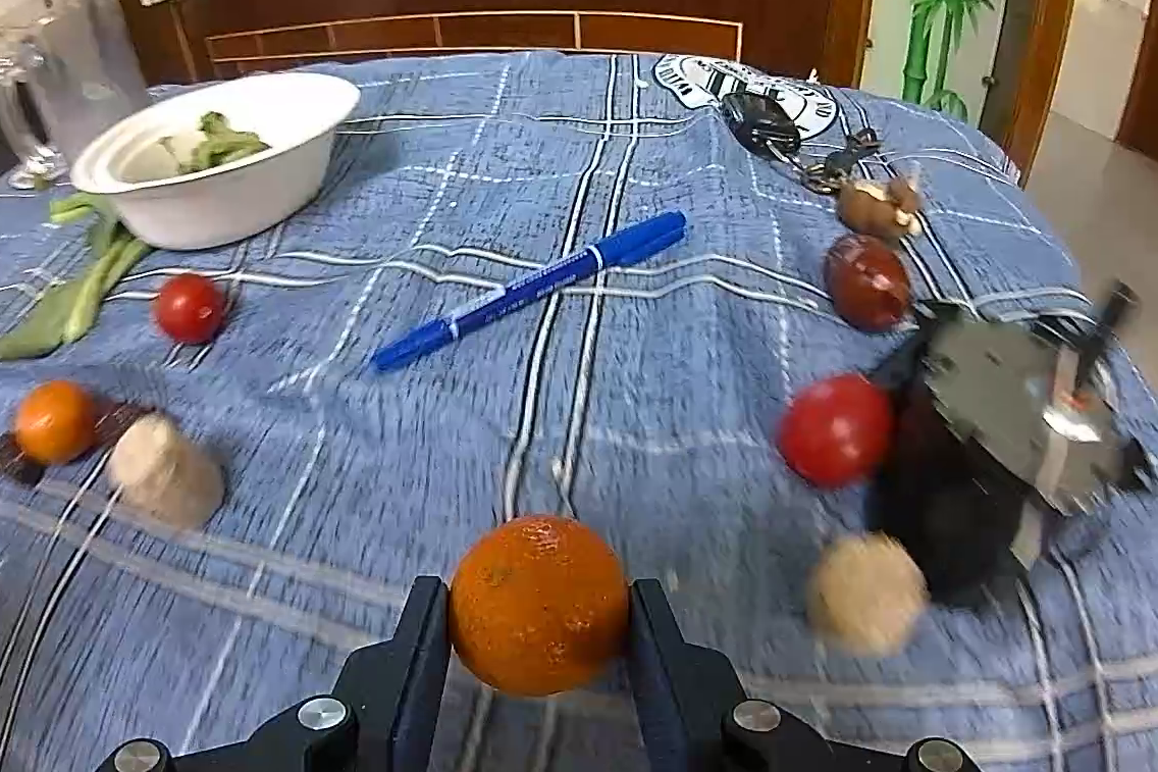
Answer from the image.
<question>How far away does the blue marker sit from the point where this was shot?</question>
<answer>9.3 inches</answer>
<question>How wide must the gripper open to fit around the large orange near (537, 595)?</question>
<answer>1.3 inches</answer>
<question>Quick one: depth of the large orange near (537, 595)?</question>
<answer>4.2 inches</answer>
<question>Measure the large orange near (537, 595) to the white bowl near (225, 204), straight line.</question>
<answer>9.2 inches</answer>
